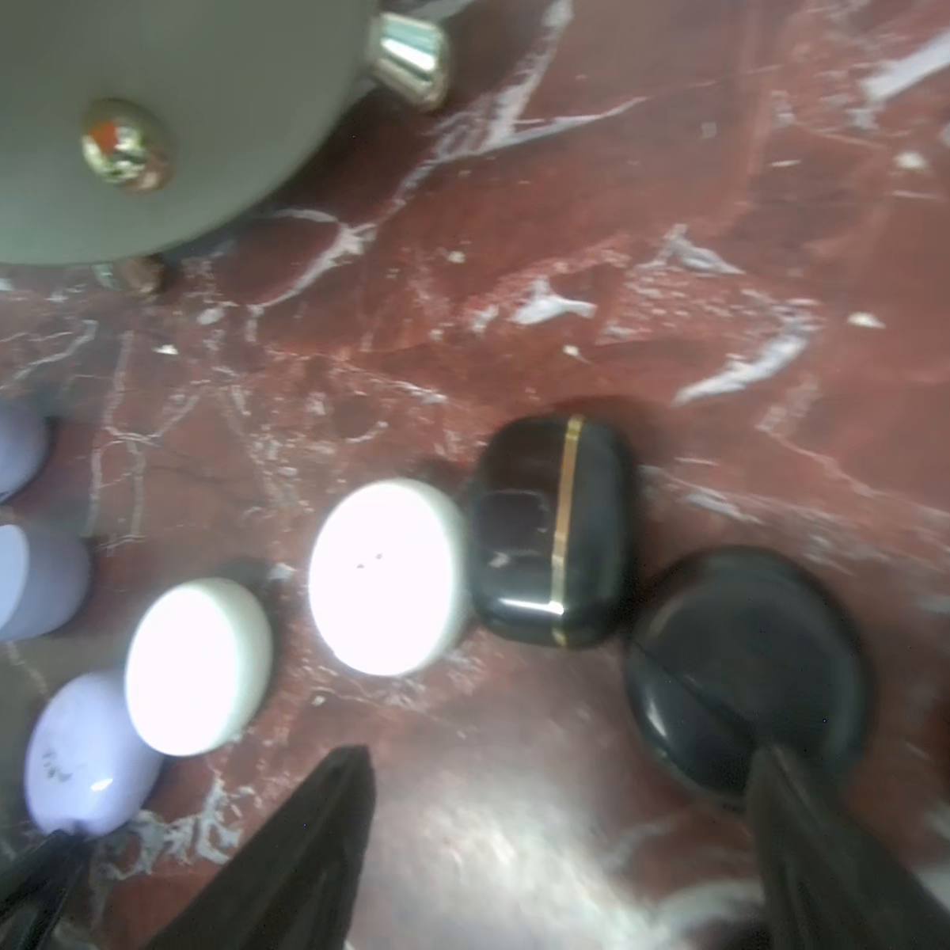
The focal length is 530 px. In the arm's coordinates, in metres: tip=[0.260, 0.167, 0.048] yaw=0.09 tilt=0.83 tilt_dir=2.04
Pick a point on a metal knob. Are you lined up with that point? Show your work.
Metal knob: pixel (123, 133)
Going straight down, the gripper lands at: (618, 738)
Error right in the image: about -0.124 m
Error up in the image: about 0.151 m
Image right, in the arm's axes = (cos(yaw), sin(yaw)) = (cos(0.09), sin(0.09)) = (0.996, 0.090)
Image up, in the arm's axes = (-sin(yaw), cos(yaw)) = (-0.090, 0.996)
Move = error right * image right + error up * image up = -0.124 * (0.996, 0.090) + 0.151 * (-0.090, 0.996) = (-0.137, 0.139) m
New position = tip + move = (0.260, 0.167) + (-0.137, 0.139) = (0.123, 0.306) m
Distance to move = sqrt((-0.137)^2 + 0.139^2) = 0.195 m
Lined up (within 0.02 m)? 0.195 >= 0.02, so no
